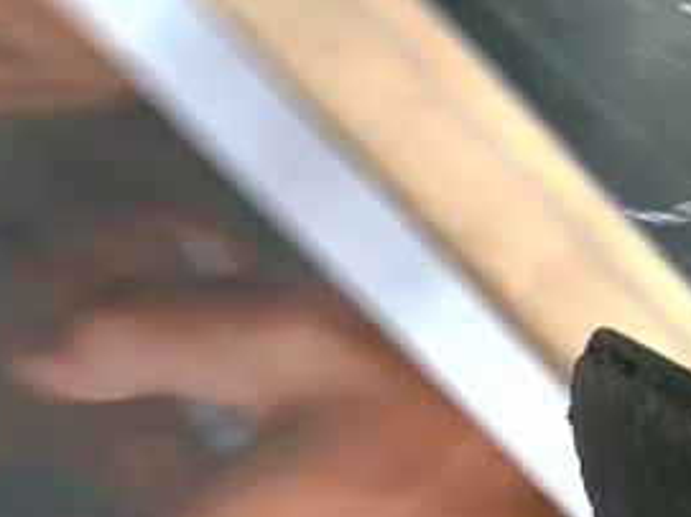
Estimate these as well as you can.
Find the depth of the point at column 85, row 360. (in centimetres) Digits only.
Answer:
20.5
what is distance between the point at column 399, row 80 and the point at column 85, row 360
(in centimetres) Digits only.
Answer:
7.9
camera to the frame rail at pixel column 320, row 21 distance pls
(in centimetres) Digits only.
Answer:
17.3
